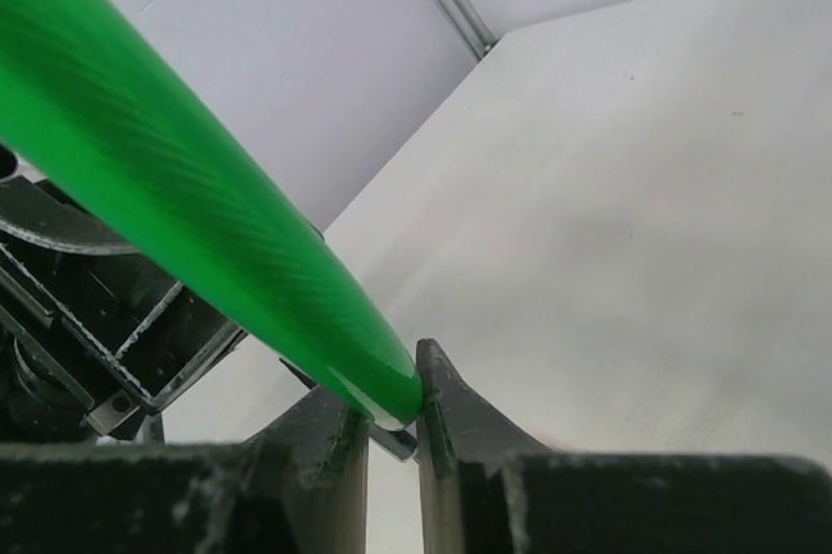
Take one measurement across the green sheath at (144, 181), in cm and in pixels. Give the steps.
Physical size ≈ 1.7 cm
Edge pixels: (110, 226), (202, 105)
Size in pixels = √((202 − 110)² + (226 − 105)²) = 152 px
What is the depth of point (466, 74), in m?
0.850
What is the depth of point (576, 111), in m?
0.511
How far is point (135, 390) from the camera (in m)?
0.194
